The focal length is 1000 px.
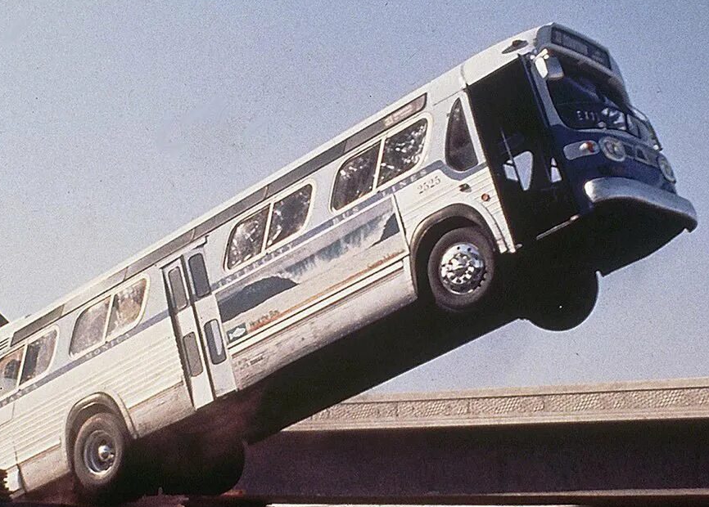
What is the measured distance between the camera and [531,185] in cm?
986

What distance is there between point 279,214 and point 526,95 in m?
3.13

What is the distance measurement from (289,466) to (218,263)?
13475 millimetres

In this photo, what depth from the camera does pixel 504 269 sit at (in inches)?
384

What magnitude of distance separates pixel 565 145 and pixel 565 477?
49.1ft

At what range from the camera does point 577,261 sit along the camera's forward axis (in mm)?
10245

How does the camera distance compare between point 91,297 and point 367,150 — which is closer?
point 367,150

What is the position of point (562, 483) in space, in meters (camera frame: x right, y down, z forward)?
(4.73, 5.25, 22.94)

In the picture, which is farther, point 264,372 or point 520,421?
point 520,421

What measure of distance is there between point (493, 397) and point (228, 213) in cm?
1269

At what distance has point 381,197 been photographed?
34.3ft

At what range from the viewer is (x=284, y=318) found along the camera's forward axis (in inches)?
432

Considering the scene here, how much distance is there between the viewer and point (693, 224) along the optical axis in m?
10.6

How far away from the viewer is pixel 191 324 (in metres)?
11.9

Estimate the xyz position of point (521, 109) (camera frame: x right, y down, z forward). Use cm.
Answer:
(164, -142, 992)

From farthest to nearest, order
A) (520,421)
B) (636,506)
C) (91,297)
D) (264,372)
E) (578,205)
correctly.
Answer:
(636,506)
(520,421)
(91,297)
(264,372)
(578,205)

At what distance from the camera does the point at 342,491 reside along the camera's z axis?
78.2ft

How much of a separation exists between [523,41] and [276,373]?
174 inches

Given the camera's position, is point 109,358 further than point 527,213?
Yes

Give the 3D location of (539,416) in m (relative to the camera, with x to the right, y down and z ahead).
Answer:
(4.15, 3.68, 22.65)

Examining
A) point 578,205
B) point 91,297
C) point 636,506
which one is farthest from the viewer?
point 636,506

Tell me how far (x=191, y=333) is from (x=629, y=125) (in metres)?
5.51

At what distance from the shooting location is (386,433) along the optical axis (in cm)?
2372
